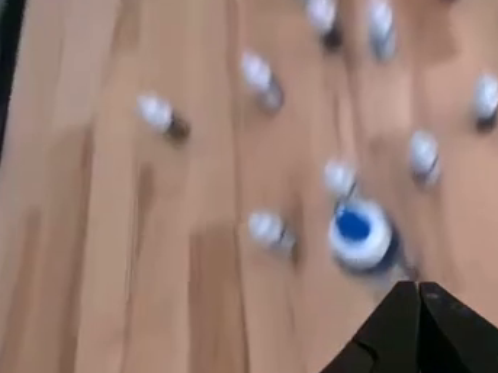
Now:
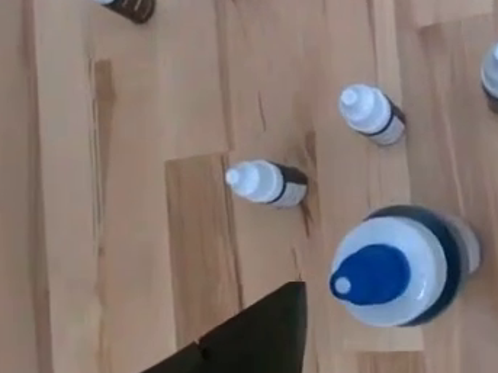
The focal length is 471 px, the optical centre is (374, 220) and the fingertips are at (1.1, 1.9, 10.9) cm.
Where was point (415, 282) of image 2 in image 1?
[373, 234]
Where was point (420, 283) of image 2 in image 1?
[375, 236]
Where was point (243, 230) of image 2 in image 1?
[248, 277]
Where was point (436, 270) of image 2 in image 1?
[384, 234]
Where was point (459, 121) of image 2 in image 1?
[396, 193]
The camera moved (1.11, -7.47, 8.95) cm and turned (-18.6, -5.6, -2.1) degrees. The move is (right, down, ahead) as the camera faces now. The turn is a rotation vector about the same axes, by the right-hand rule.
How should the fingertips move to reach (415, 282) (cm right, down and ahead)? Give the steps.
Match in image 1: (373, 234)
Lens distortion: small
Corrected for the turn = (373, 234) rotated by (18.6, 5.6, 2.1) degrees = (423, 77)
Parallax in y = 77 - 282 = -205 px
Pixels from centre = 77 - 220 = -143 px
Depth = (focal length * move down - pixels from centre * move ahead) / parallax = (471 * (-7.47) - (-143) * 8.95) / (-205) = (-3518.37 - (-1279.85)) / (-205) = -2238.52 / (-205) = 10.9 cm
Right of the camera = (x - centre x) * depth / focal length = (415 - 374) * 10.9 / 471 = 0.9 cm
Down from the camera = (y - centre y) * depth / focal length = (282 - 220) * 10.9 / 471 = 1.4 cm
Offset = (right, down, depth) - fingertips = (0.9, 1.4, 10.9) - (1.1, 1.9, 10.9) = (-0.2, -0.5, 0.0) cm
Between the fingers? yes
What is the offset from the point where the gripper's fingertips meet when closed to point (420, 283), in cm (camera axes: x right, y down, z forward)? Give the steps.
Match in image 1: (375, 236)
Lens distortion: small
Corrected for the turn = (375, 236) rotated by (18.6, 5.6, 2.1) degrees = (425, 80)
Parallax in y = 80 - 283 = -203 px
Pixels from centre = 80 - 220 = -140 px
Depth = (focal length * move down - pixels from centre * move ahead) / parallax = (471 * (-7.47) - (-140) * 8.95) / (-203) = (-3518.37 - (-1253)) / (-203) = -2265.37 / (-203) = 11.2 cm
Right of the camera = (x - centre x) * depth / focal length = (420 - 374) * 11.2 / 471 = 1.1 cm
Down from the camera = (y - centre y) * depth / focal length = (283 - 220) * 11.2 / 471 = 1.5 cm
Offset = (right, down, depth) - fingertips = (1.1, 1.5, 11.2) - (1.1, 1.9, 10.9) = (0.0, -0.4, 0.3) cm
Between the fingers? yes
